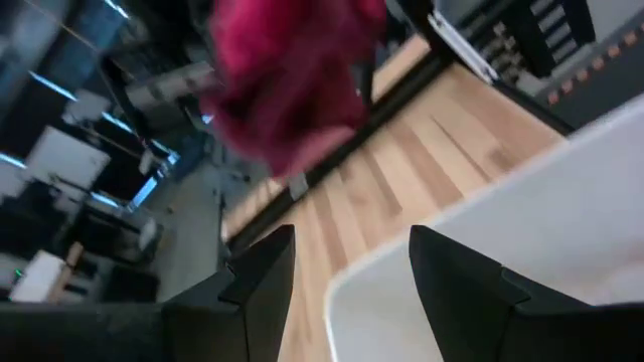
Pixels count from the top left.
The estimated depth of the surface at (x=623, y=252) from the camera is 24.1 cm.
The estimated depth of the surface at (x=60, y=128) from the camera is 367.6 cm.
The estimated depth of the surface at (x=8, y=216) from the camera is 338.6 cm.
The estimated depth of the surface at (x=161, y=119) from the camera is 20.2 cm.
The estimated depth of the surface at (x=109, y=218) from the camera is 404.7 cm.
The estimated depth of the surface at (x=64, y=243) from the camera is 359.9 cm.
